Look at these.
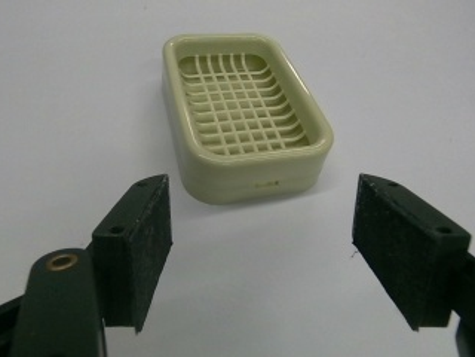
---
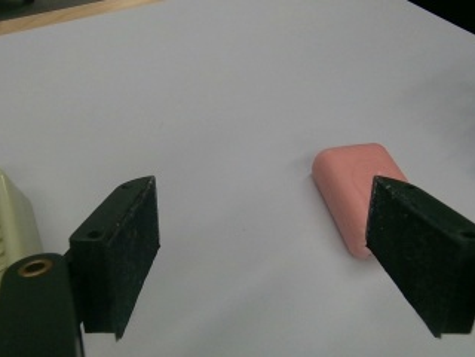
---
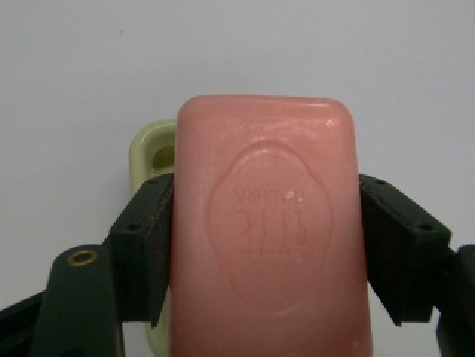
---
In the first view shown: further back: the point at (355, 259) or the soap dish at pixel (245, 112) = The soap dish at pixel (245, 112)
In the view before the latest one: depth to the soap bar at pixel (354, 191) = 20.6 cm
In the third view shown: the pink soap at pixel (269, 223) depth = 7.2 cm
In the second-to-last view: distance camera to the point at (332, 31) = 38.5 cm
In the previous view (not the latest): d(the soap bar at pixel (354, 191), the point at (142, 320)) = 14.7 cm
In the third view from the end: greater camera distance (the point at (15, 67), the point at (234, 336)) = The point at (15, 67)
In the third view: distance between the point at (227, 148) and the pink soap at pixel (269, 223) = 2.0 cm
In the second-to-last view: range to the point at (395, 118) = 29.8 cm
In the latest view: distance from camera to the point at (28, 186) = 18.3 cm
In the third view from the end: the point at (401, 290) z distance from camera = 8.1 cm
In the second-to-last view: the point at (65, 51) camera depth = 31.3 cm
